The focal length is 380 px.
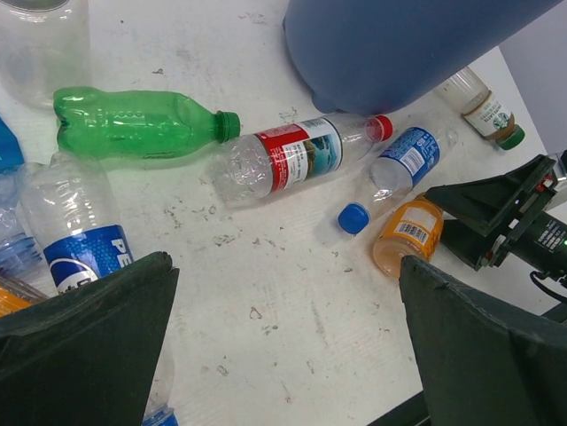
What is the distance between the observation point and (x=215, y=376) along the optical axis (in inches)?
13.60

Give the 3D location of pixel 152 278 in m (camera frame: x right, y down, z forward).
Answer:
(-0.043, 0.022, 0.128)

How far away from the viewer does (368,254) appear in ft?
1.49

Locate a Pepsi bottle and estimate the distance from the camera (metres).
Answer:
(79,240), 0.283 metres

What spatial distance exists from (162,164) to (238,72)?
15.2cm

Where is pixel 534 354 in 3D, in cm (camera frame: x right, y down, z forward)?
(4.2, 2.3, 6.1)

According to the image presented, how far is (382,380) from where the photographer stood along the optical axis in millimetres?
411

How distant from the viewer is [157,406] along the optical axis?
29.2 centimetres

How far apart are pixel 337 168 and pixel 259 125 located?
10.3 centimetres

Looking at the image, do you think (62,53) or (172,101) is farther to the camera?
(172,101)

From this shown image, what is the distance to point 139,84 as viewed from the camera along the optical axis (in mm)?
400

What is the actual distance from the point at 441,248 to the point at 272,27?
0.36m

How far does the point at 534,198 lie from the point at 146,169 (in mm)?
401

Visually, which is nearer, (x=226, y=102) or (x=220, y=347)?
(x=220, y=347)

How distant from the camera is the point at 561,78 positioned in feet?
2.25

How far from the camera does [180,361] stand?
33.8 cm

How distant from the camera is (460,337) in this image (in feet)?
0.30

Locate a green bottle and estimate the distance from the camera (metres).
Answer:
[137,122], 0.331 metres
